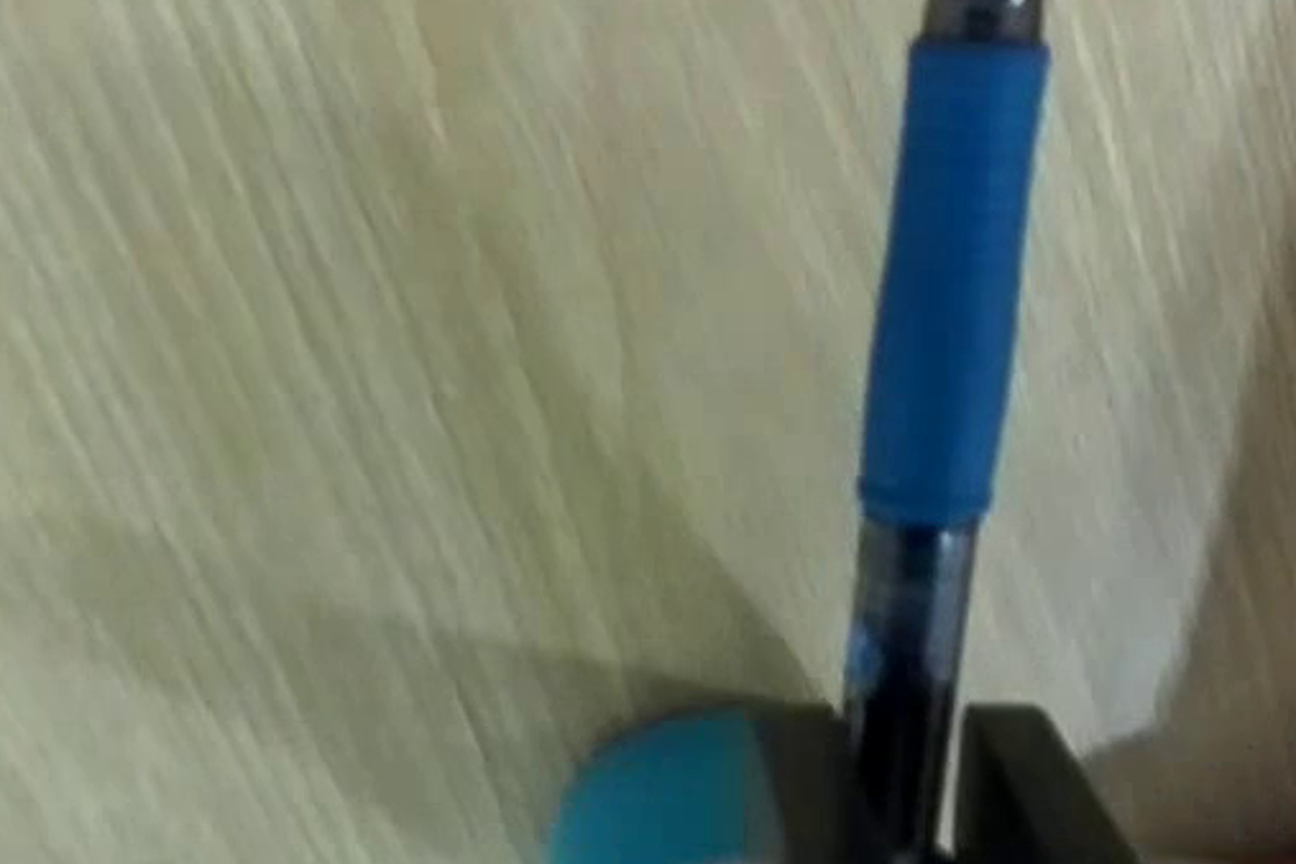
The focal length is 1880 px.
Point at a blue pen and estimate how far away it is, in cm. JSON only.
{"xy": [941, 346], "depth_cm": 14.8}
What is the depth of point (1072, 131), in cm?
27.1
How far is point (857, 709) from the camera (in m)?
0.162
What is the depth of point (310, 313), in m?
0.272
